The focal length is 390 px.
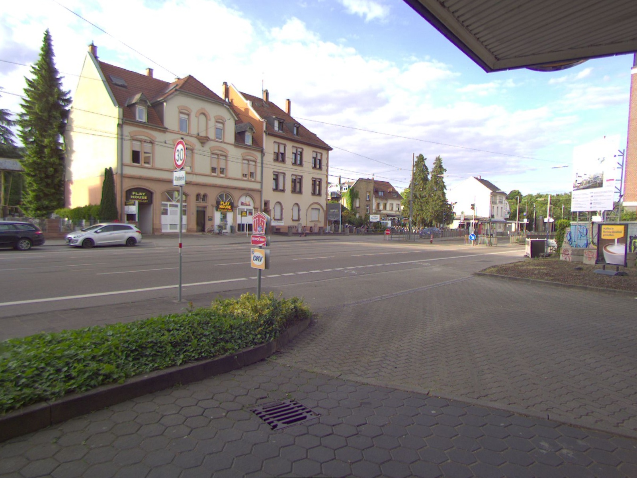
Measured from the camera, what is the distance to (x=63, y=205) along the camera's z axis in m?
38.3

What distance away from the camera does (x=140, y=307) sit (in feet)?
24.3

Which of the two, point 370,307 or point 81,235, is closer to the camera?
point 370,307

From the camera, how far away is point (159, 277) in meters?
11.5

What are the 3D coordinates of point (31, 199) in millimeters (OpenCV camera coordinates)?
(-28468, -3789, 38303)

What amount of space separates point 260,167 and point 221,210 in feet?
22.8

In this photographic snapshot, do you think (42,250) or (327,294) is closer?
(327,294)

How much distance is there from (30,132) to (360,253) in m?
36.3

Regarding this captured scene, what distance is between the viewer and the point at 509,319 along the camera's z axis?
6916mm

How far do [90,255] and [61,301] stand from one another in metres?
9.28

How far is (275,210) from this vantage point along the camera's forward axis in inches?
1848

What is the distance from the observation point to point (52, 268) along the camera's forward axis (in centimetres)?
1234

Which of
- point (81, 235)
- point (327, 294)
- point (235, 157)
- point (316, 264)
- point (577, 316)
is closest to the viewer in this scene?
point (577, 316)

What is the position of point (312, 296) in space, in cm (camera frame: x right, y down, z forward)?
(-15, 133, 935)

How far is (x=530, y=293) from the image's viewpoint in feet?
31.6

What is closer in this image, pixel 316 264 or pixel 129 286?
pixel 129 286

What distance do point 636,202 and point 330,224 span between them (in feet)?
121

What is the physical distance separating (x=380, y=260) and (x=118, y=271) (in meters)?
11.2

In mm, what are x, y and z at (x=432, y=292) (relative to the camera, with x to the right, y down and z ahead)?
(2843, 1289, 9894)

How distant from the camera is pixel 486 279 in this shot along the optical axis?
12399 millimetres

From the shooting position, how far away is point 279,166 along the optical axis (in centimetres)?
4685

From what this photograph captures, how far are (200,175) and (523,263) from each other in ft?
103

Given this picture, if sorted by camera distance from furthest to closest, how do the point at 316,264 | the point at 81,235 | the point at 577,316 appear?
the point at 81,235 > the point at 316,264 > the point at 577,316
